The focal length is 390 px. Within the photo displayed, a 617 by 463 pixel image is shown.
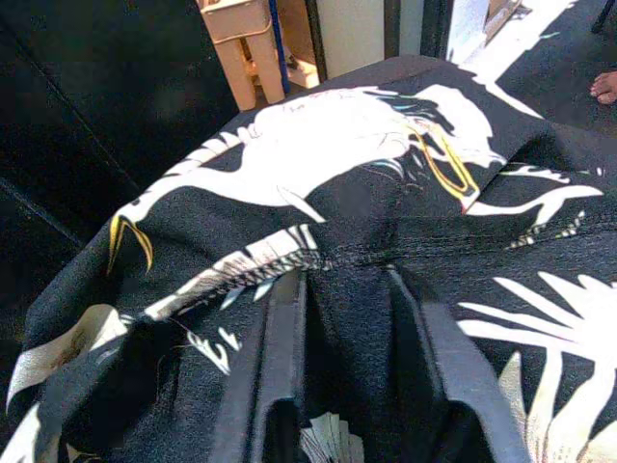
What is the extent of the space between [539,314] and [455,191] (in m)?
0.04

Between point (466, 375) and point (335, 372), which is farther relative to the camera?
point (335, 372)

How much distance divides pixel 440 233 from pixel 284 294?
0.04m

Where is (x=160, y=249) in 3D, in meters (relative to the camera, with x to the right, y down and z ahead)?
(-0.042, 0.006, 0.110)

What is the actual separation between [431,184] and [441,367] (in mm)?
57

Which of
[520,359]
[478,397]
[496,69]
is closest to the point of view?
[478,397]

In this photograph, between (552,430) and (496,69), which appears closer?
(552,430)

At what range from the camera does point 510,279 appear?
0.10 metres

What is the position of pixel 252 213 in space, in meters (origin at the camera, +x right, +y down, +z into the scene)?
(-0.016, -0.004, 0.105)

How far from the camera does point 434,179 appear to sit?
0.369 ft

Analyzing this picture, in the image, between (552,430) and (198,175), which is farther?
(198,175)

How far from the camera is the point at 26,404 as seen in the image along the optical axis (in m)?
0.11

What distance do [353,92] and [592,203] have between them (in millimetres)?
88

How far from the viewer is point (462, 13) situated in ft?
2.74

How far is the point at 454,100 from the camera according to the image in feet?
0.48

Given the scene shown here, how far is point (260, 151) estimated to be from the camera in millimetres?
120

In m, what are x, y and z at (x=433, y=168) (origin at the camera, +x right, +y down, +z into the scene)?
(0.036, -0.017, 0.115)

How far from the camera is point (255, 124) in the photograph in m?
0.14

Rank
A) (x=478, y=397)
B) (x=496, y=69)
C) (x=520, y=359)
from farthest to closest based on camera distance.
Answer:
(x=496, y=69), (x=520, y=359), (x=478, y=397)

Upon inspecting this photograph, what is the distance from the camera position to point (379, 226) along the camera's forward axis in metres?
0.10

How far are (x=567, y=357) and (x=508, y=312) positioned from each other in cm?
1.5

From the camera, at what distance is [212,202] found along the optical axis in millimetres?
108

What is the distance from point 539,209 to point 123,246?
12.1 centimetres
